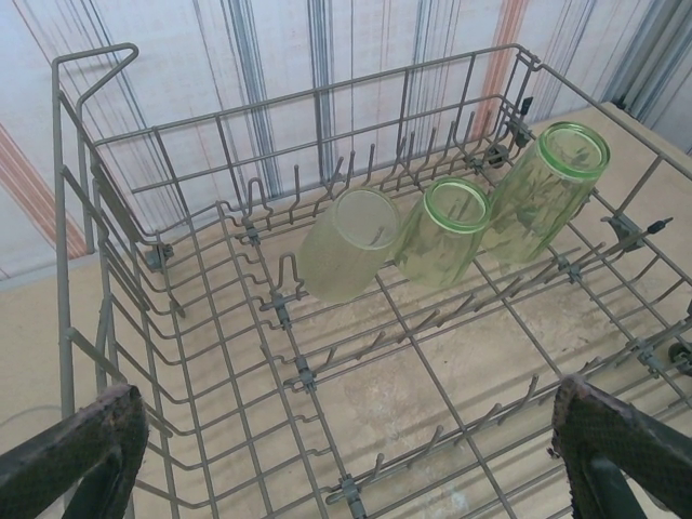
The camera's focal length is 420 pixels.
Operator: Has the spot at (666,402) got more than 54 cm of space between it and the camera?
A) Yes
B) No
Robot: B
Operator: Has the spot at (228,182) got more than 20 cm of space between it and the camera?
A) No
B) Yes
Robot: B
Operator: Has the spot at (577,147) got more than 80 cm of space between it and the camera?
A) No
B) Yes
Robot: A
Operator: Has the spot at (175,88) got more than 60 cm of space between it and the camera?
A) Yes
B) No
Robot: B
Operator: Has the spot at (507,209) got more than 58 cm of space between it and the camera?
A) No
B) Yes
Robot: A
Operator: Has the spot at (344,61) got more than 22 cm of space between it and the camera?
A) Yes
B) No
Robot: A
